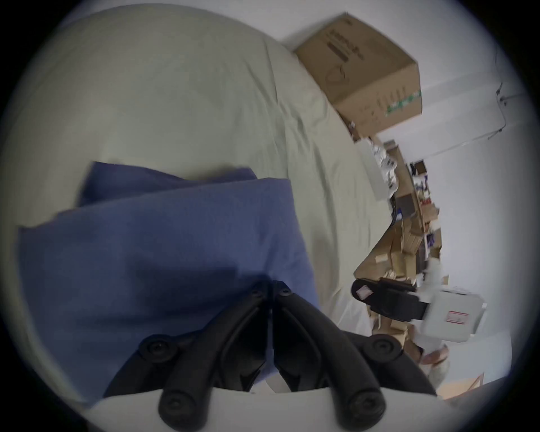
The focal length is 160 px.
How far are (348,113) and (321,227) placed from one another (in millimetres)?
743

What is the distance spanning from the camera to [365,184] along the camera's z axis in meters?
0.51

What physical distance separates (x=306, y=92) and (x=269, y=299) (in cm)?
56.5

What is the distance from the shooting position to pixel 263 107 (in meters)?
0.23

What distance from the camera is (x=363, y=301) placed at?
19.7 cm

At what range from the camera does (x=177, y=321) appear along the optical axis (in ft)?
0.28

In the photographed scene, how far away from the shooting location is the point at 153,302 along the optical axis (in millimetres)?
79

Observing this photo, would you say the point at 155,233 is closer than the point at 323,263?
Yes

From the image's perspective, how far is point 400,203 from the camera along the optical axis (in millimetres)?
1596

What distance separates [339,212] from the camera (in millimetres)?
297

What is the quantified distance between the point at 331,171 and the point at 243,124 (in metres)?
0.21

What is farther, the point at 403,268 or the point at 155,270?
the point at 403,268

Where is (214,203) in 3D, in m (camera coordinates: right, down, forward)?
(-0.042, -0.010, 0.115)

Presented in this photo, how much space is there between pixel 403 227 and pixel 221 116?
145.9cm

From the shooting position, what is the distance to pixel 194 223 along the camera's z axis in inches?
4.08

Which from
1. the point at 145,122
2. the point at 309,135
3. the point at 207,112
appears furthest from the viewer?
the point at 309,135

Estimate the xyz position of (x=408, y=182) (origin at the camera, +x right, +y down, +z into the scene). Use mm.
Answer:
(1356, -340, 1166)

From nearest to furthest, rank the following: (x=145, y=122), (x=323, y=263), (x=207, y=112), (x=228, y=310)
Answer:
(x=228, y=310)
(x=145, y=122)
(x=207, y=112)
(x=323, y=263)

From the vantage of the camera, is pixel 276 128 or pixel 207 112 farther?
pixel 276 128

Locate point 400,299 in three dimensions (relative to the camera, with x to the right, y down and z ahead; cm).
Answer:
(17.3, 11.1, 14.7)

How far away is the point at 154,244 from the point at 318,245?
0.20m

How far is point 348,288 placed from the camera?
27.8cm

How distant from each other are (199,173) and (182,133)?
0.163ft
